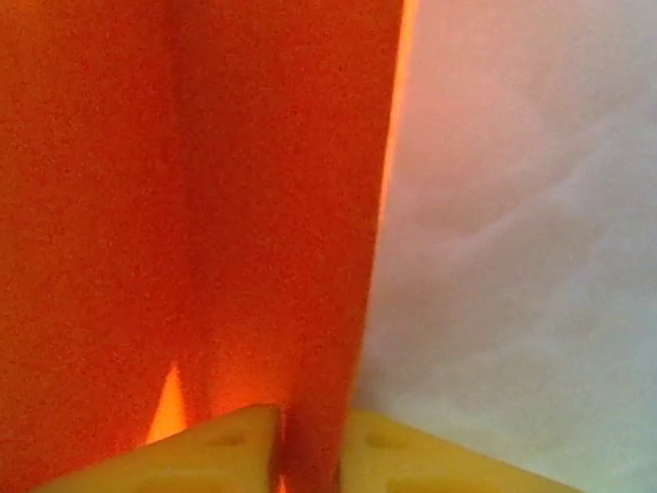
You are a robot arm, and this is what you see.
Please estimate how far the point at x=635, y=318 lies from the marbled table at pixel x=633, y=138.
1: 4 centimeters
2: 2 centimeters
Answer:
2: 2 centimeters
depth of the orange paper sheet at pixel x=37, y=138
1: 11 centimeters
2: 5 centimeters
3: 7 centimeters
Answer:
3: 7 centimeters
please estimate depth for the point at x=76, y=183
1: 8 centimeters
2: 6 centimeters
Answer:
1: 8 centimeters
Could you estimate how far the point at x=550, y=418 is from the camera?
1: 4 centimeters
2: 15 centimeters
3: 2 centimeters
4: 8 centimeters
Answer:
4: 8 centimeters
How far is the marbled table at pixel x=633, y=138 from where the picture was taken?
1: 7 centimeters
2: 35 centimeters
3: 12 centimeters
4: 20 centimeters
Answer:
1: 7 centimeters
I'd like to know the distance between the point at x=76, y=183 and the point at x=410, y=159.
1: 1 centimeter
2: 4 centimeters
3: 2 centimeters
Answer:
2: 4 centimeters
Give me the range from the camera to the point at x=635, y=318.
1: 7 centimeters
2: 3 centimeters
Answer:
1: 7 centimeters
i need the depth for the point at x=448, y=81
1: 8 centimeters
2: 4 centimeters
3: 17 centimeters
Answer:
1: 8 centimeters
